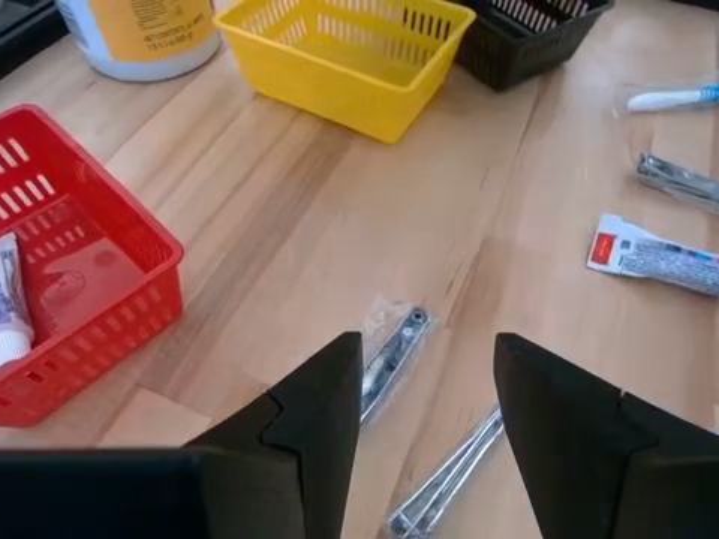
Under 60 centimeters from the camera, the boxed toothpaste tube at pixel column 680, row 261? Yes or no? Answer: Yes.
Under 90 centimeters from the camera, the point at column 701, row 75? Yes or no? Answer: Yes.
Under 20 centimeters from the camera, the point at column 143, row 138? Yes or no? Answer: No.
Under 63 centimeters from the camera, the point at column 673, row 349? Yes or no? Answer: Yes.
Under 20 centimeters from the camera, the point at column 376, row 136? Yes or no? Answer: No.
